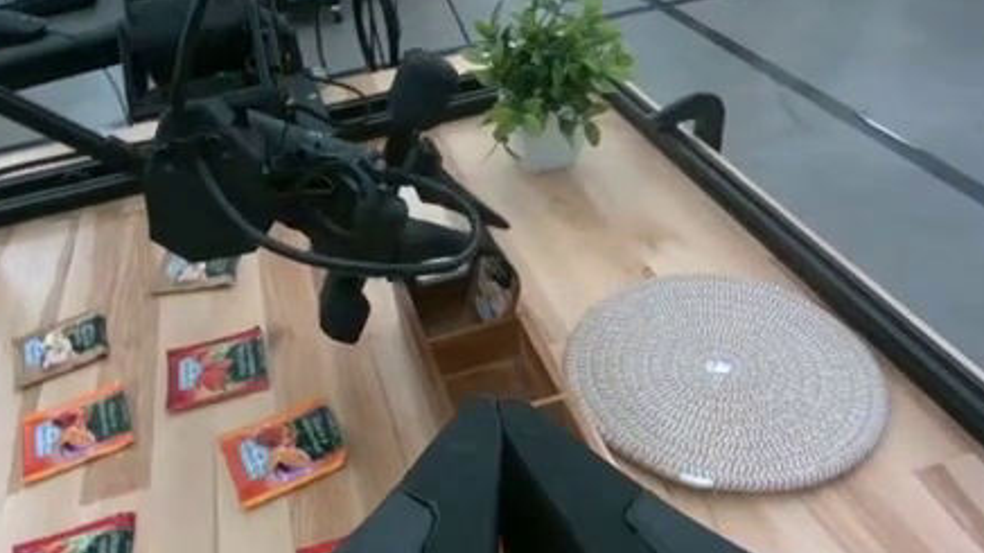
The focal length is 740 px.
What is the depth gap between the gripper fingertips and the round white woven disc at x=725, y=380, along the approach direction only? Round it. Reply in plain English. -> The round white woven disc at x=725, y=380: 13 inches.
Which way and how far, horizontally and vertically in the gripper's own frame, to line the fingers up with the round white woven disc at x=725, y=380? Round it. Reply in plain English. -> In the tool frame, pointing the fingers straight at the round white woven disc at x=725, y=380 calls for a shift of 7 inches to the right and 6 inches down.
